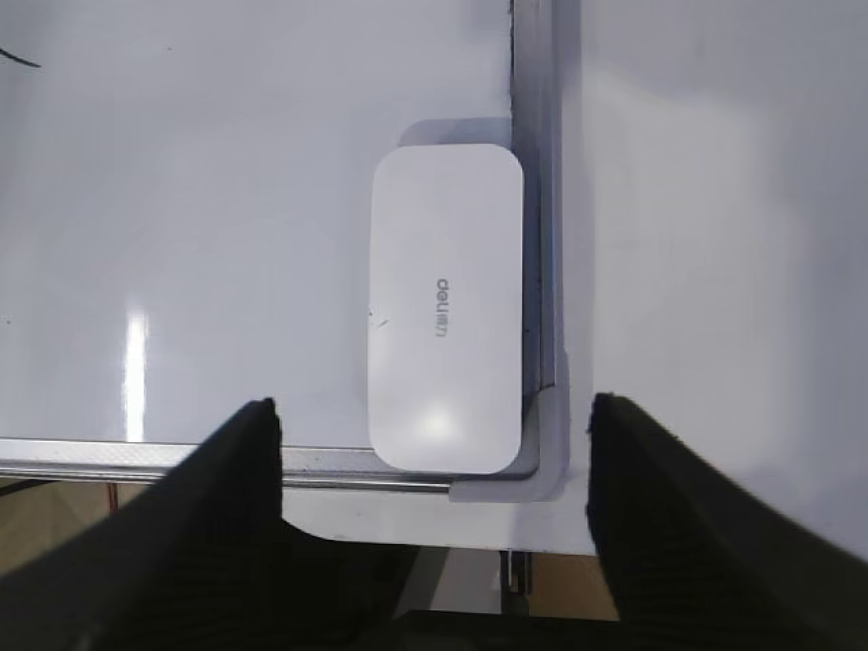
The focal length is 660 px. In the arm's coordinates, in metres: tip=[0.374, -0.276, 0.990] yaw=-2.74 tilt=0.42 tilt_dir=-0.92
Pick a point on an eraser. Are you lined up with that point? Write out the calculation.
Eraser: pixel (446, 305)
Spot straight below the gripper: (463, 360)
Error right in the picture: about -0.007 m
Error up in the picture: about 0.022 m
Picture right, in the arm's axes = (cos(yaw), sin(yaw)) = (cos(-2.74), sin(-2.74)) = (-0.920, -0.391)
Picture up, in the arm's axes = (-sin(yaw), cos(yaw)) = (0.391, -0.920)
Move = error right * picture right + error up * picture up = -0.007 * (-0.920, -0.391) + 0.022 * (0.391, -0.920) = (0.015, -0.018) m
New position = tip + move = (0.374, -0.276) + (0.015, -0.018) = (0.389, -0.294) m
Length of the move = sqrt(0.015^2 + (-0.018)^2) = 0.023 m
Lined up (within 0.02 m)? 0.023 >= 0.02, so no
